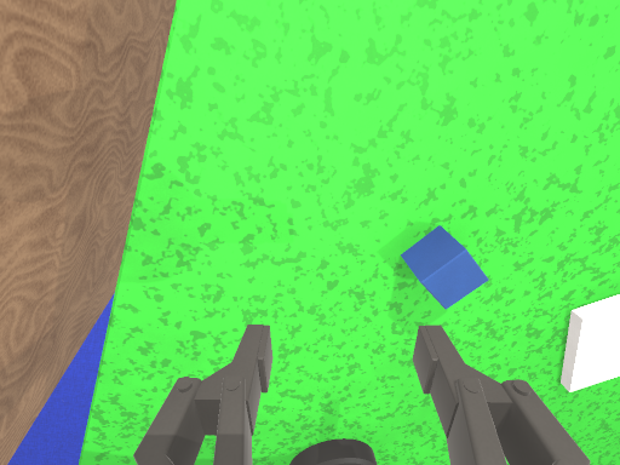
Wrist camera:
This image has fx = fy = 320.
Question: How far is pixel (39, 22) from me, looking through this camera in cm? Leave out the unit.
Answer: 19

Question: Which one's further back, pixel (242, 326) or the cube at pixel (443, 267)?
Answer: pixel (242, 326)

Question: I need to know which is nearer the camera, pixel (384, 121) or pixel (618, 299).
Answer: pixel (384, 121)

Question: Report the depth value at pixel (396, 189). Give it in cm. Leave out the unit.
Answer: 19

Question: Say how far the cube at pixel (443, 267) is from pixel (39, 22). Give it in cm. Leave out the unit.
Answer: 28

